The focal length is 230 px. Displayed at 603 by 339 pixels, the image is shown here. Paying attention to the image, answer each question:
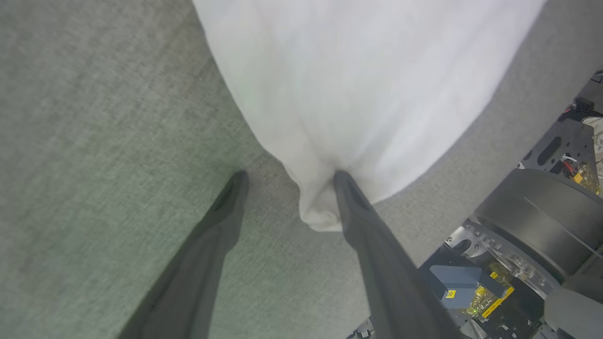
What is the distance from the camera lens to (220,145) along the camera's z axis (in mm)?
79

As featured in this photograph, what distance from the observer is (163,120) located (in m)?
0.073

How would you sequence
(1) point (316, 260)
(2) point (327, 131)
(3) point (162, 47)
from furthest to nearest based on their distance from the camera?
(1) point (316, 260) > (2) point (327, 131) > (3) point (162, 47)

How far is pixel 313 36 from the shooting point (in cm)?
7.6

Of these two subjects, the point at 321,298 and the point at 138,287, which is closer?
the point at 138,287

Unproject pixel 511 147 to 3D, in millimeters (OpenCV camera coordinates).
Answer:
(107, -7, 112)

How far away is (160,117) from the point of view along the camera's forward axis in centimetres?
7.2

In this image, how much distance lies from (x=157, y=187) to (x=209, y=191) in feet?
0.058

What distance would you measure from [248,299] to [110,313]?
0.059 meters

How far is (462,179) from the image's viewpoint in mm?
113

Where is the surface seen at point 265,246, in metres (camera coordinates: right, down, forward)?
(-0.015, 0.037, 0.098)

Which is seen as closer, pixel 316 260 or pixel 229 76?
pixel 229 76

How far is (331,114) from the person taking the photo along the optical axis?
8.6 centimetres

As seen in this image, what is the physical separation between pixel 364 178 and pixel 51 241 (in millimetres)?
124

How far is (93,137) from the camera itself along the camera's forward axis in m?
0.071

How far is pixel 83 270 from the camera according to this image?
8.5 centimetres

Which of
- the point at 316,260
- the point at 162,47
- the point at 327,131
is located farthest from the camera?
the point at 316,260

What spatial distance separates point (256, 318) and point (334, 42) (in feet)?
0.430

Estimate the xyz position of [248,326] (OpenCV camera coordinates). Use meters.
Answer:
(-0.027, 0.085, 0.115)

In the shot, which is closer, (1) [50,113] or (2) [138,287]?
(1) [50,113]

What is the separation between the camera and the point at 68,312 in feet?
0.296

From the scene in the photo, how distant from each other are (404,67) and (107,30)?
0.317 feet

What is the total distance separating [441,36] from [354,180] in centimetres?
6.4
